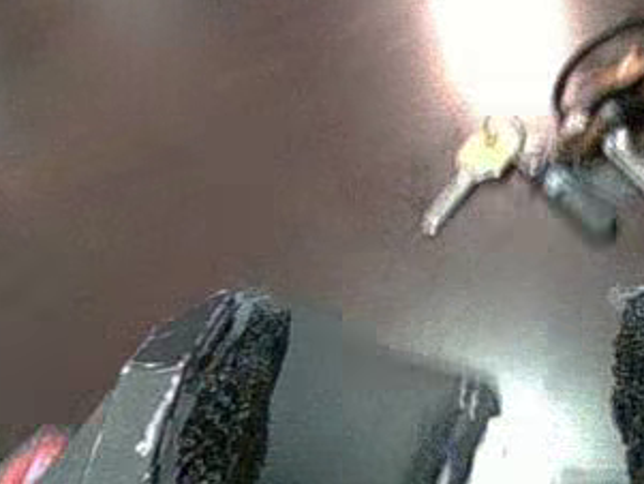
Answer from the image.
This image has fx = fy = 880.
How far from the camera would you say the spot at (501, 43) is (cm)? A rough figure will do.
approx. 36 centimeters
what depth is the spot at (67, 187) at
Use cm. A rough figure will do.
approx. 41 centimeters
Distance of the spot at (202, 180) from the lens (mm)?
approx. 368 millimeters
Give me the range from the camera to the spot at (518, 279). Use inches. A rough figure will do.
approx. 11 inches
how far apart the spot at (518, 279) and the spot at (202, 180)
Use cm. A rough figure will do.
approx. 15 centimeters
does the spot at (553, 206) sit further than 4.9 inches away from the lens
yep
